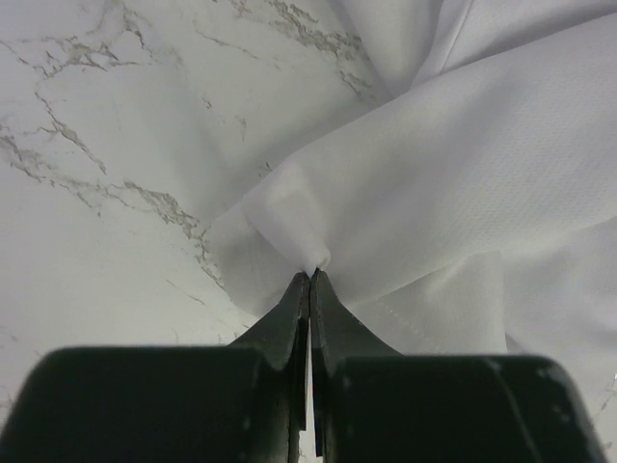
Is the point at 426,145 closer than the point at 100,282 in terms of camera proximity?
Yes

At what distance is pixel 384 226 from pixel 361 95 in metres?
0.06

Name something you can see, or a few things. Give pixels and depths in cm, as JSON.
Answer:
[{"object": "white cloth", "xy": [317, 253], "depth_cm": 14.9}]

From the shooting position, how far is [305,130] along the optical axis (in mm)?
159

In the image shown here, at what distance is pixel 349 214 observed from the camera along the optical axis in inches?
5.87

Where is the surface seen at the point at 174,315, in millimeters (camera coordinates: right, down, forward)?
(-68, 41, 185)

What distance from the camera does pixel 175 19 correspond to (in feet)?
0.46

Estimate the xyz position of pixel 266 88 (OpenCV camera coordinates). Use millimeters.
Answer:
(-19, -58, 152)

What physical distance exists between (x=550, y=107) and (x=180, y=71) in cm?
13.3

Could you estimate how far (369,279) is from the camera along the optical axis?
14.6cm

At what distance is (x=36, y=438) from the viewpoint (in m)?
0.03

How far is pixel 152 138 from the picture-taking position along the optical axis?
0.511ft

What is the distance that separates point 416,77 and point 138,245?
13.8cm

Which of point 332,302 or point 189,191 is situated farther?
point 189,191

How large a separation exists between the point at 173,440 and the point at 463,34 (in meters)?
0.14

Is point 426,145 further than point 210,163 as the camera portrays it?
No

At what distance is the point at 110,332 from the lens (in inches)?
7.33

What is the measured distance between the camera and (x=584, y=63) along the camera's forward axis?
11.7cm
